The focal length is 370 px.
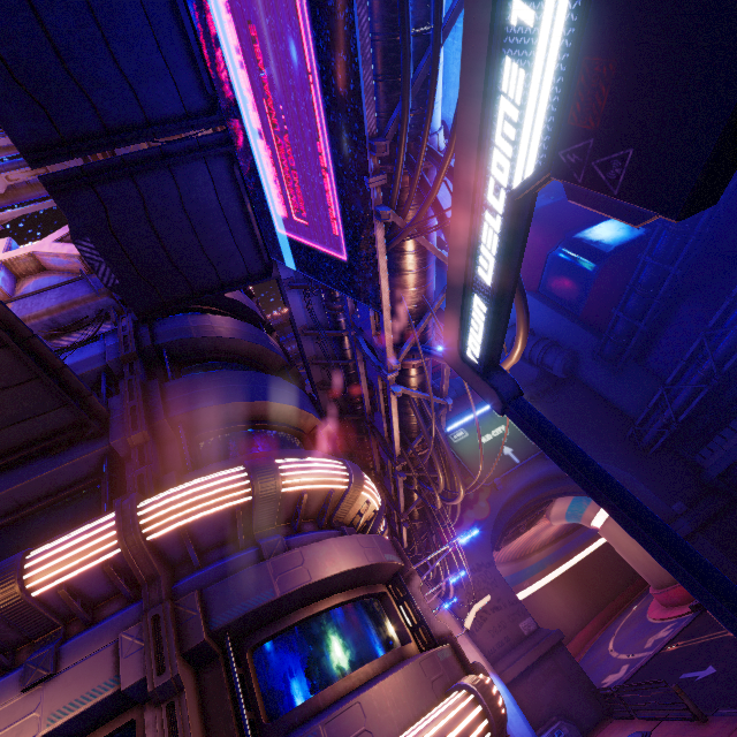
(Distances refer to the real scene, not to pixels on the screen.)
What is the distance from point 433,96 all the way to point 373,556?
7.98 m

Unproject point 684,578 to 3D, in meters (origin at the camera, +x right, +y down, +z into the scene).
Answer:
(2.24, 1.49, 2.62)

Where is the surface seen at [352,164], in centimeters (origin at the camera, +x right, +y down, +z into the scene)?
(-27, -351, 632)

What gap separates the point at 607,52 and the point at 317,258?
769cm

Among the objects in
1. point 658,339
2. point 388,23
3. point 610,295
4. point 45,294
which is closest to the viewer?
point 388,23

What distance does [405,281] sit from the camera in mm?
8508

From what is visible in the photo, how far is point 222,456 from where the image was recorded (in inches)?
348

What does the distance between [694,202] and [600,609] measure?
72.1 m

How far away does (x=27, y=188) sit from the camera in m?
14.1

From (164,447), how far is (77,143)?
22.4ft

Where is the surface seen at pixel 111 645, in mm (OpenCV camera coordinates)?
(-3940, 4239, 5641)

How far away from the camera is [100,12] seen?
22.8 feet

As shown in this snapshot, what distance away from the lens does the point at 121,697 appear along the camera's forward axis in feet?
17.5

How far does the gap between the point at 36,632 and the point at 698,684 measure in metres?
23.9

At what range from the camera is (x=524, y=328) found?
594cm

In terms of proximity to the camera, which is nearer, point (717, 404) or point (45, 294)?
point (45, 294)

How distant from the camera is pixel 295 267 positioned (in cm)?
995

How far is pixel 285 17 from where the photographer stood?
5.55 metres

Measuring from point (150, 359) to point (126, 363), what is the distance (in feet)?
2.24

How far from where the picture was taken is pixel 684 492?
2719 centimetres

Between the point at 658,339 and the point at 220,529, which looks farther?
the point at 658,339

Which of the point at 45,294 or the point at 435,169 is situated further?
the point at 45,294

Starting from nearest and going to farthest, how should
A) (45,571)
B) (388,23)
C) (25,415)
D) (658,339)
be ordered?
1. (388,23)
2. (45,571)
3. (25,415)
4. (658,339)
